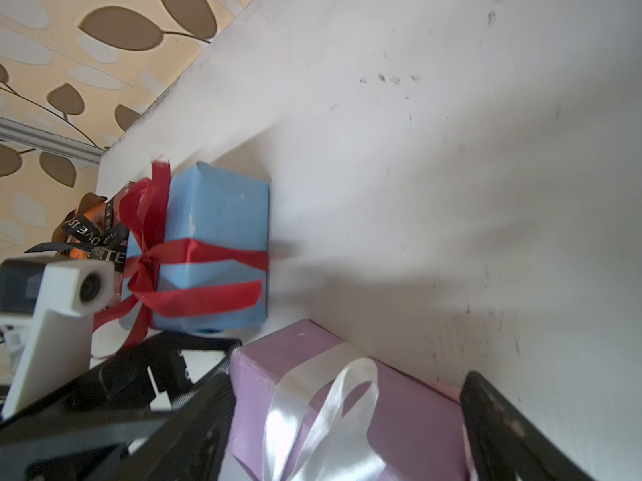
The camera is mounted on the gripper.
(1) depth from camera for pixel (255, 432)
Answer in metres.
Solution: 0.157 metres
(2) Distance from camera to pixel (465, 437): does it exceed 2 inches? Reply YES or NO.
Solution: YES
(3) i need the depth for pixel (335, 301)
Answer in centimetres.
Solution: 22.4 centimetres
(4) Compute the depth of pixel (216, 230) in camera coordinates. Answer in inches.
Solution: 9.6 inches
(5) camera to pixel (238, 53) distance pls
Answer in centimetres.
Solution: 37.7 centimetres
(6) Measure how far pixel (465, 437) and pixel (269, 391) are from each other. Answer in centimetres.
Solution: 10.4 centimetres
